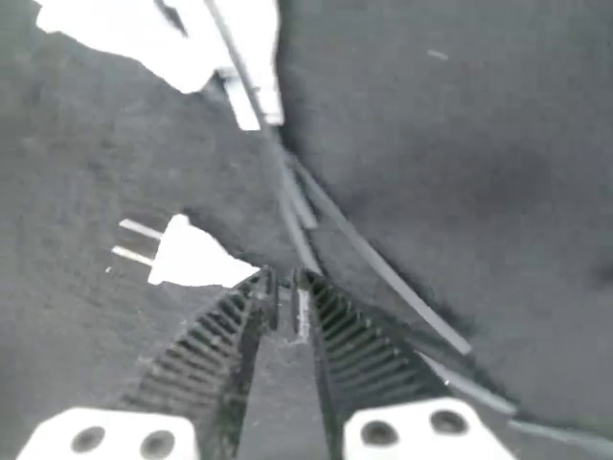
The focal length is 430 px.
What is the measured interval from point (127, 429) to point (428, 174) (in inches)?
4.07

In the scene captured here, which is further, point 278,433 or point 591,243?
point 278,433

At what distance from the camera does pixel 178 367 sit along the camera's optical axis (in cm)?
9.0

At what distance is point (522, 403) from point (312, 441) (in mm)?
94

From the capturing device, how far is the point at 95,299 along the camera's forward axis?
16.7cm

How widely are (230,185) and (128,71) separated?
0.043 meters

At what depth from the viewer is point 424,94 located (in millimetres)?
121

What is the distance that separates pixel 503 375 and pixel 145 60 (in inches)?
6.80

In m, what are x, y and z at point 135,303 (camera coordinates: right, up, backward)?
(-0.063, -0.030, -0.167)

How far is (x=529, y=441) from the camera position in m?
0.198

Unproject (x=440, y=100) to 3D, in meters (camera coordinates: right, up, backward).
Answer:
(0.039, 0.035, -0.122)

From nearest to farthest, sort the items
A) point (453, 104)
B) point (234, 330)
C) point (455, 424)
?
point (455, 424), point (234, 330), point (453, 104)

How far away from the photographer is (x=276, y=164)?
132 millimetres

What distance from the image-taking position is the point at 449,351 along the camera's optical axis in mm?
171

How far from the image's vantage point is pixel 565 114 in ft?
0.400

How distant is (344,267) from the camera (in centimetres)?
15.3

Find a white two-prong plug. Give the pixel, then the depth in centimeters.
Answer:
(187, 254), 15.3 centimeters

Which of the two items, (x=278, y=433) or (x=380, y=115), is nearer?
(x=380, y=115)
